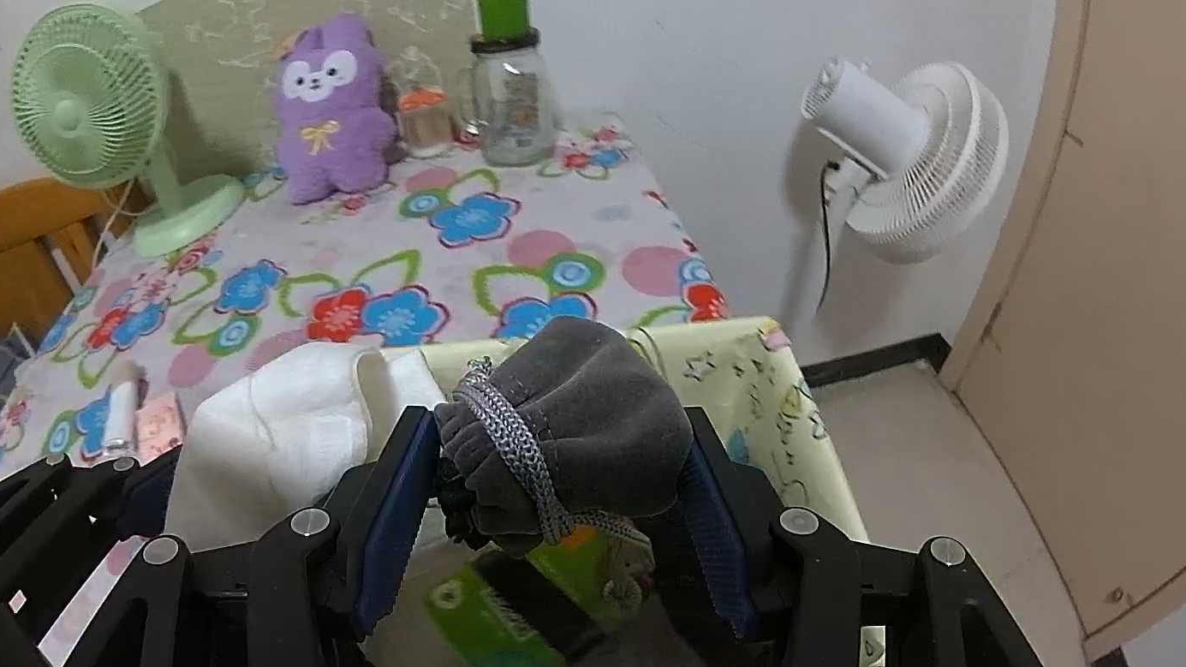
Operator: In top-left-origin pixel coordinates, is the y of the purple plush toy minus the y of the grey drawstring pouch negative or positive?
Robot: Negative.
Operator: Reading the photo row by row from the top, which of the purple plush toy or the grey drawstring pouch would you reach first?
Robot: The purple plush toy.
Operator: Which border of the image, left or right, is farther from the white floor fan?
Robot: Left.
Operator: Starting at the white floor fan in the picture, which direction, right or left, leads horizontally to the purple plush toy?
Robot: Left.
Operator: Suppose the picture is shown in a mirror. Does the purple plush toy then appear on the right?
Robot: Yes.
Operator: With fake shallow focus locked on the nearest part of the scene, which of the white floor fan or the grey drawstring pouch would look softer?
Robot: The white floor fan.
